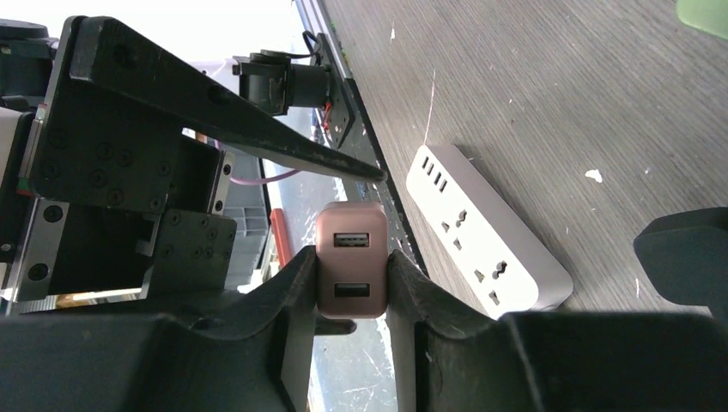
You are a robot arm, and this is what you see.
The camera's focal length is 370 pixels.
Under 40 cm from the camera, pixel (x=626, y=180)? Answer yes or no.
yes
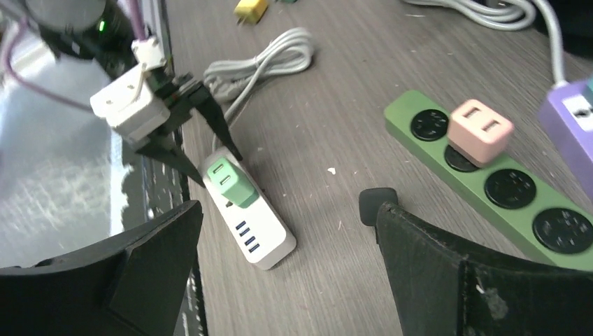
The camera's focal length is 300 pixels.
Under 72 cm from the camera, pixel (x=73, y=146)? Answer yes or no.
yes
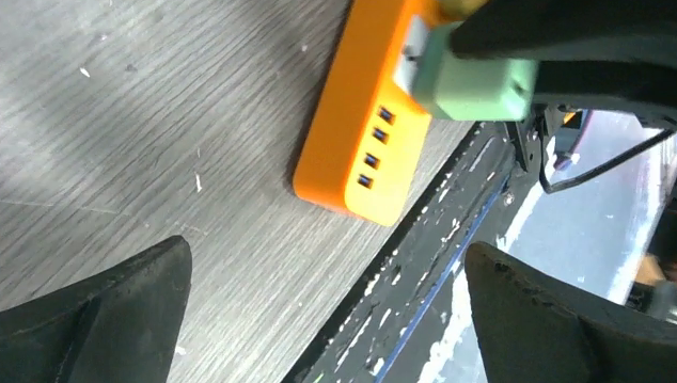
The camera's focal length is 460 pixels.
Under 8 cm from the camera, pixel (x=161, y=96)? Answer yes or no.
no
